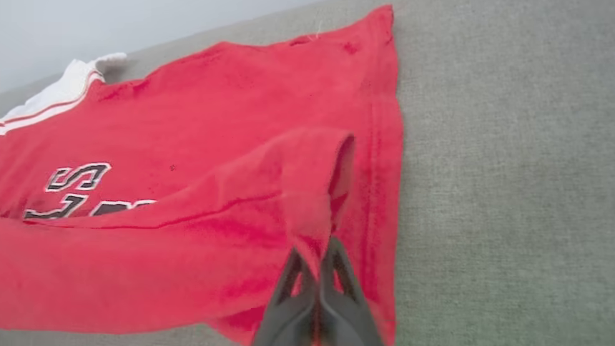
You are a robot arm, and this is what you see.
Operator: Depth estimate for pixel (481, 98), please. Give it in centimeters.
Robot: 23.2cm
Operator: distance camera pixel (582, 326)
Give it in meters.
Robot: 0.155m
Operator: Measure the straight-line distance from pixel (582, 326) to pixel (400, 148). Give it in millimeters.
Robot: 128mm
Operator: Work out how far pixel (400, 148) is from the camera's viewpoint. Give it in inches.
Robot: 8.8in
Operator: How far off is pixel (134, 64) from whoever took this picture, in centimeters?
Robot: 42.3cm
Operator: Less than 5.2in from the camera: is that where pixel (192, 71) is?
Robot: No
